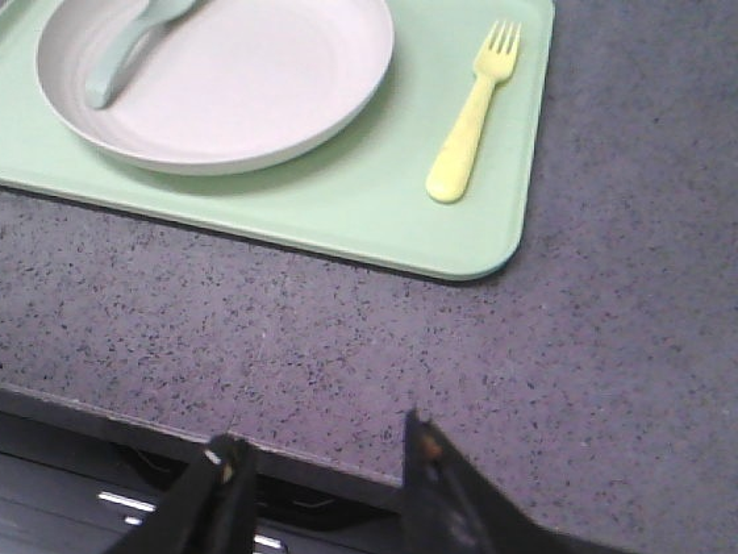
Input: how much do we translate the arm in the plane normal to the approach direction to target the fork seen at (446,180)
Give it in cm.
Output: 7.1 centimetres to the right; 0.5 centimetres up
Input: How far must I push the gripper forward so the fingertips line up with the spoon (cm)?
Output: approximately 34.6 centimetres
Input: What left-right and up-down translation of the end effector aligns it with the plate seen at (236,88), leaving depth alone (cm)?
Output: 5.6 centimetres to the left; 5.1 centimetres up
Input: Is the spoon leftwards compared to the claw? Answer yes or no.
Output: yes
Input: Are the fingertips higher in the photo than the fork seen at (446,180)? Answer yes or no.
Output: no
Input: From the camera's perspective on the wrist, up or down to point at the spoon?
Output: up
